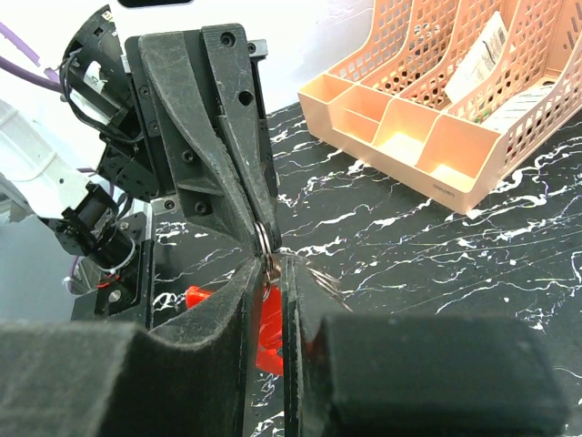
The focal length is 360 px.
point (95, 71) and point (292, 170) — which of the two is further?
point (292, 170)

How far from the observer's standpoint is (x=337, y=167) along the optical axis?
58.1 cm

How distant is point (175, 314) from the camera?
1.575ft

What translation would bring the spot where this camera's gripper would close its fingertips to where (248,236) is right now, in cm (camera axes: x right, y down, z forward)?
(-1.0, -1.1, 0.2)

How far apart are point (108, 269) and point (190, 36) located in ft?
1.51

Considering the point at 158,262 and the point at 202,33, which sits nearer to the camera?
the point at 202,33

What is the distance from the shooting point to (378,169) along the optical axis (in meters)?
0.55

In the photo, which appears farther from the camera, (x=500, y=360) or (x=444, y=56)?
(x=444, y=56)

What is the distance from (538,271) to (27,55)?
521 mm

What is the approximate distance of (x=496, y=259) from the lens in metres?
0.40

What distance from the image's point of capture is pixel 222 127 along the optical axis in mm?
171

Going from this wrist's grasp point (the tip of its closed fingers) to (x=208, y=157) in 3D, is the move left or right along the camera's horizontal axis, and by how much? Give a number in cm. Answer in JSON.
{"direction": "left", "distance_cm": 3.0}

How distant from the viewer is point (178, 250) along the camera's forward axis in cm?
55.9

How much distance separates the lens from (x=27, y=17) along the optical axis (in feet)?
1.83

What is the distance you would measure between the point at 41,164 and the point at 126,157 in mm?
206

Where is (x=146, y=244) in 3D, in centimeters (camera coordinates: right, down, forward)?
(-23.7, 3.7, 58.4)

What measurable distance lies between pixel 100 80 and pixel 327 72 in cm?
44.4

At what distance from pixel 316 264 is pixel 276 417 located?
185 millimetres

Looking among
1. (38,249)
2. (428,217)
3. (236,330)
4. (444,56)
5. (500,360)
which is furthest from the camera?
(38,249)

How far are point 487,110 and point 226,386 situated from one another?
1.928 ft

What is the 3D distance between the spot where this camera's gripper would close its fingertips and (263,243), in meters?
0.009

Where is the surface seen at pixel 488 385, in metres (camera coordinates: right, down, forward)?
(0.017, 0.014, 0.030)

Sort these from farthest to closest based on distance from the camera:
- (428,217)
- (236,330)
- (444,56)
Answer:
(444,56), (428,217), (236,330)

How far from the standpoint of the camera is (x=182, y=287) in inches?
19.99

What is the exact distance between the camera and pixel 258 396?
37.9 cm

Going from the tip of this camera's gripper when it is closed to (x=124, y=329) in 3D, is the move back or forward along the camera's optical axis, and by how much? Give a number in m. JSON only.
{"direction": "back", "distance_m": 0.115}

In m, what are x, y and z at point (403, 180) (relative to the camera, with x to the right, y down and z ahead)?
(0.160, -0.059, 0.512)
